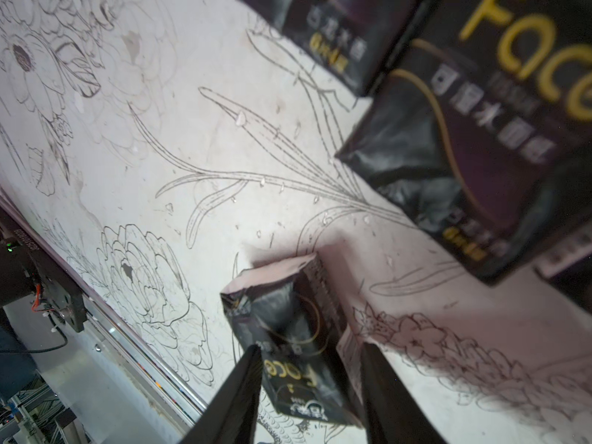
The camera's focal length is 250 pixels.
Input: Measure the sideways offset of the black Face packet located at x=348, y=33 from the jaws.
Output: Right: 0.007 m
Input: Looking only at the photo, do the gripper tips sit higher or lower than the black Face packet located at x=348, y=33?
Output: Lower
